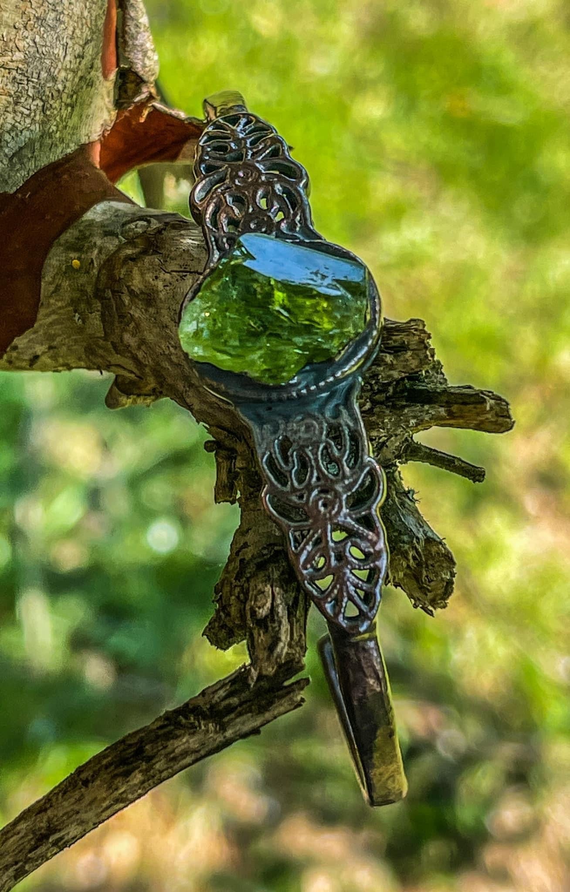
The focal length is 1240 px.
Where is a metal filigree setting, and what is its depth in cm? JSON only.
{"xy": [310, 435], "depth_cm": 10.4}
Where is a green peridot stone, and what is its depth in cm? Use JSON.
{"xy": [275, 309], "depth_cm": 10.6}
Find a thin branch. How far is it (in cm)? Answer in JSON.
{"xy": [443, 461], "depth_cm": 12.4}
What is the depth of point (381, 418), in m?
0.11
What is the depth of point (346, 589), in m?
0.10
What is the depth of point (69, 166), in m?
0.12
